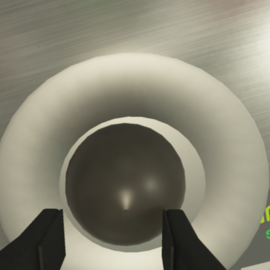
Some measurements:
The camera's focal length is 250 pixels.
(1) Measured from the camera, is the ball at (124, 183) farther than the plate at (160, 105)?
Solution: no
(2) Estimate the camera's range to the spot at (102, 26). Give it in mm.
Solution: The spot at (102, 26) sits about 156 millimeters away.
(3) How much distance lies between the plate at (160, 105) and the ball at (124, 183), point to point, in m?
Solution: The distance is about 0.071 meters.
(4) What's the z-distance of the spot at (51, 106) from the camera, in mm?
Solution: Approximately 153 millimeters.
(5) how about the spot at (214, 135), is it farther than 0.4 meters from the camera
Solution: no
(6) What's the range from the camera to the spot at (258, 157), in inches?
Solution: Estimated at 6.5 inches.
